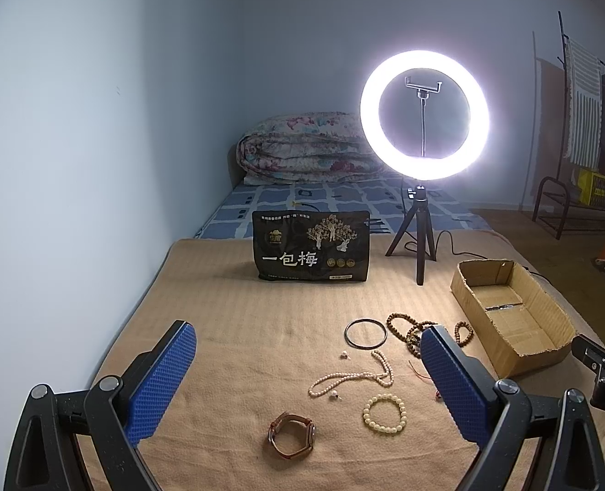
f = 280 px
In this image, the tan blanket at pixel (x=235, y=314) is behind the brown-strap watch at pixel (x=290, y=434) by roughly 0.21 meters.
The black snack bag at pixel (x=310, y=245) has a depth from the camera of 0.57 meters.
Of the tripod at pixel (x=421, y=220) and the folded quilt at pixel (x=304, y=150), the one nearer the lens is the tripod.
